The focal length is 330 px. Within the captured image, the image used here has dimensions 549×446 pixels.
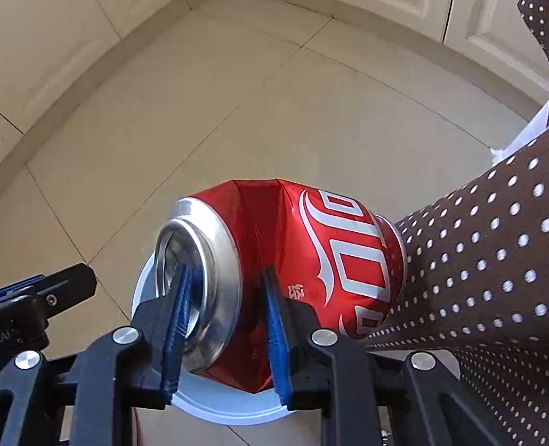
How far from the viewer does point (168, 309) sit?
0.093 m

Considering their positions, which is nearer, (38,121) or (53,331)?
(53,331)

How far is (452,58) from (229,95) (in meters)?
0.596

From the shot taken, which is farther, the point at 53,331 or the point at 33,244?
the point at 33,244

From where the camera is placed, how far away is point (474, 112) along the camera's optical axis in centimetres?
68.0

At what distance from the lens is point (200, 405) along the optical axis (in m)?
0.310

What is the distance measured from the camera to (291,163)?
68.9cm

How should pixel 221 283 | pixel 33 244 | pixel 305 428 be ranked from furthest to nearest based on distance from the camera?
pixel 33 244, pixel 305 428, pixel 221 283

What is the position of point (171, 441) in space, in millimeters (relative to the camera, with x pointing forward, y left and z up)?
(510, 177, -429)

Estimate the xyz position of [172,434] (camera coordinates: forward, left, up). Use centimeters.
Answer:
(51.6, 17.7, -41.4)

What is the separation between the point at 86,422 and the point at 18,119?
3.281 ft

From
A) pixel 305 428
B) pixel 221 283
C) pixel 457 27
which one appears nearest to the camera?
pixel 221 283

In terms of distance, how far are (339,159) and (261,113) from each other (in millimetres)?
219

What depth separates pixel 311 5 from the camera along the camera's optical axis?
838 mm

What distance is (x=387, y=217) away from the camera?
625mm

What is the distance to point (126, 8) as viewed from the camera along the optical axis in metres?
0.755

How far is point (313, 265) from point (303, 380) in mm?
64

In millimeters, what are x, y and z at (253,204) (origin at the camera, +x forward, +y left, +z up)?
(131, 8, 7)

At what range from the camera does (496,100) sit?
680 millimetres

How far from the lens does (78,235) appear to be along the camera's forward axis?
692 millimetres

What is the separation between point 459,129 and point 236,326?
2.499ft

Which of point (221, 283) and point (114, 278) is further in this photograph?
point (114, 278)

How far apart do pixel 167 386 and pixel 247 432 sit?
55.7 cm
